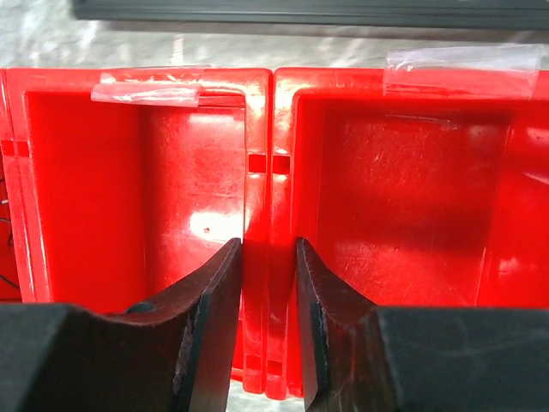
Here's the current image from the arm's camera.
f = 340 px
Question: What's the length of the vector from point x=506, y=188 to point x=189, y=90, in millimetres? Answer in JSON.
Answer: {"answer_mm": 160}

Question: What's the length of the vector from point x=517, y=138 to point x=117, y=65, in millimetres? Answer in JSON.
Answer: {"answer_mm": 237}

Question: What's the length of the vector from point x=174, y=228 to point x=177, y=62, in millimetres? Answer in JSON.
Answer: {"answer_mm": 107}

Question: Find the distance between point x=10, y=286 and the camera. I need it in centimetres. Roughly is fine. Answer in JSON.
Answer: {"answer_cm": 26}

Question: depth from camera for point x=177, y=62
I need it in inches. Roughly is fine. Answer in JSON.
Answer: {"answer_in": 8}

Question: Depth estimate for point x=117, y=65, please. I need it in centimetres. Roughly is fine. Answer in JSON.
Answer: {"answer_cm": 22}

